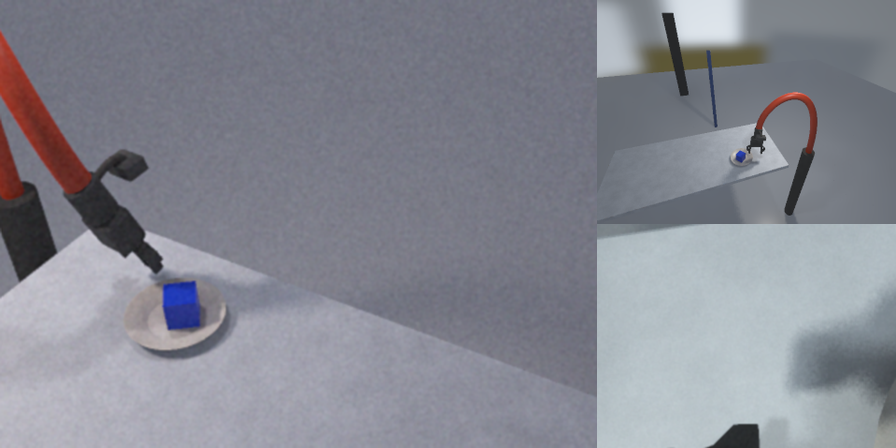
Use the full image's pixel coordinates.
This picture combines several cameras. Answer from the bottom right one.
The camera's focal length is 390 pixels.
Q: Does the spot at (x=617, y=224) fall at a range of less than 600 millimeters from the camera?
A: no
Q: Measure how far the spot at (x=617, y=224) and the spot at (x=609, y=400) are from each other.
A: 1030 millimeters
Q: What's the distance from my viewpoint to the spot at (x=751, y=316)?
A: 210 millimeters
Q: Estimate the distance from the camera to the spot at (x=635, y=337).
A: 217 millimeters
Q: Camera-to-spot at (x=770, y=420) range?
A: 203 millimeters
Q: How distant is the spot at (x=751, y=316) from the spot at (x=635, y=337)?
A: 57 millimeters
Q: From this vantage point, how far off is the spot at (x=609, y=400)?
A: 215 millimeters
